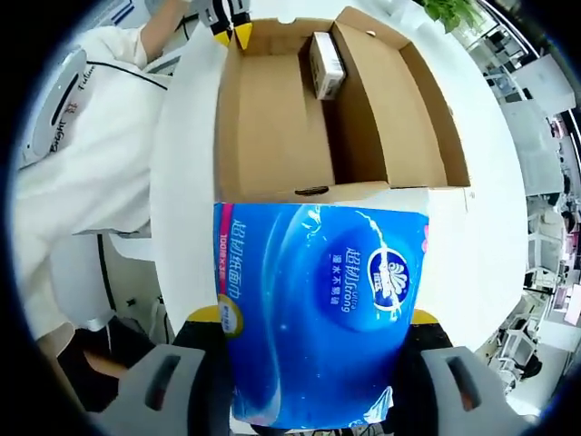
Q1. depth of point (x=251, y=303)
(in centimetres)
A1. The depth is 6.3 cm.

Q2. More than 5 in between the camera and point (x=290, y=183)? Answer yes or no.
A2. Yes

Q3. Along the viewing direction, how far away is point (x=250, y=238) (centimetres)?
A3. About 6.6 cm.

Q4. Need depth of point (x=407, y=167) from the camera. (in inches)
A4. The depth is 7.3 in.

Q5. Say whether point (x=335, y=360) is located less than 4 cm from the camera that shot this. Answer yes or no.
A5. No

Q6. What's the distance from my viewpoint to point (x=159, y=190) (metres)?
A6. Estimated at 0.219 m.

